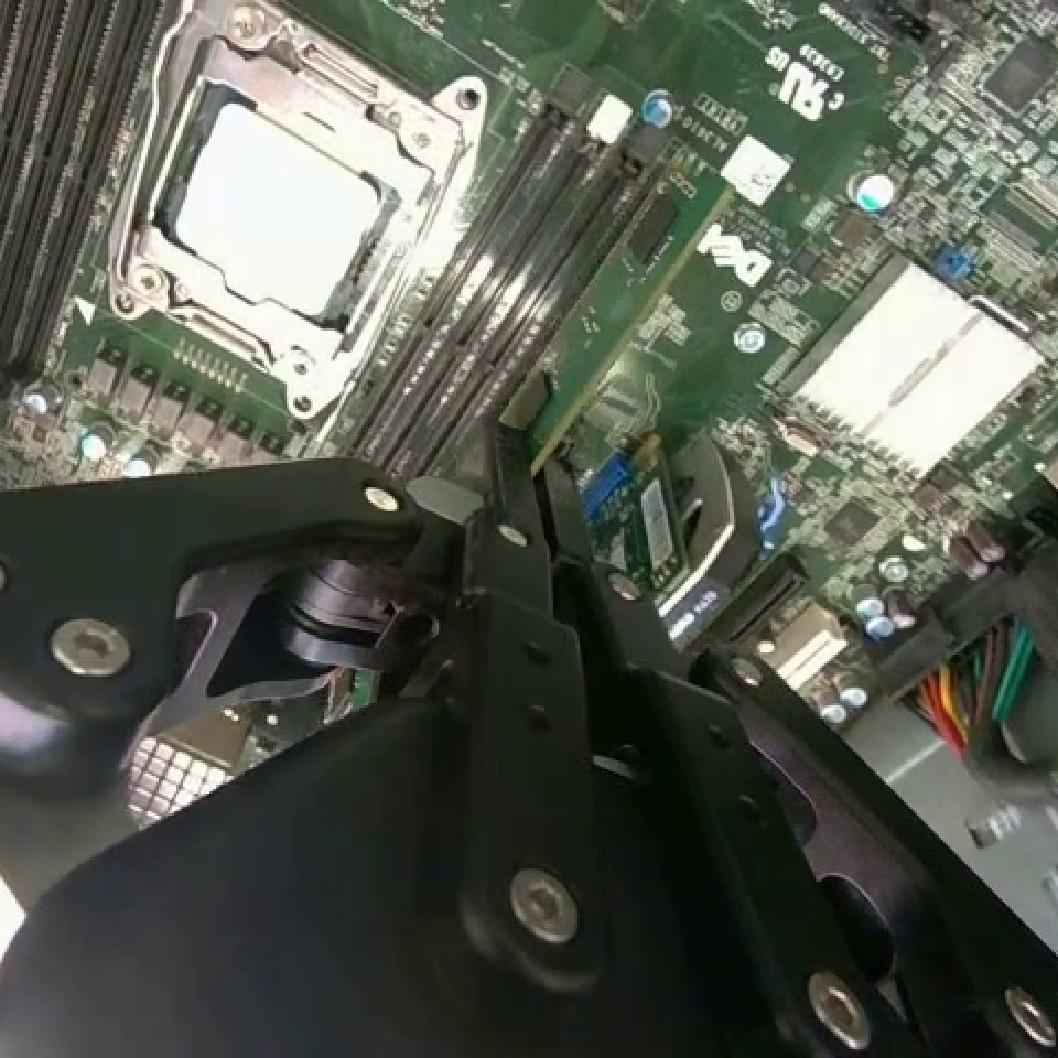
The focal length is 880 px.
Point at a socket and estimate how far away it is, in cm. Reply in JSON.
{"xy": [281, 208], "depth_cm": 21.7}
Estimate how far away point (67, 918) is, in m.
0.057
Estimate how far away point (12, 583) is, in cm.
7.6
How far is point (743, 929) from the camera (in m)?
0.071
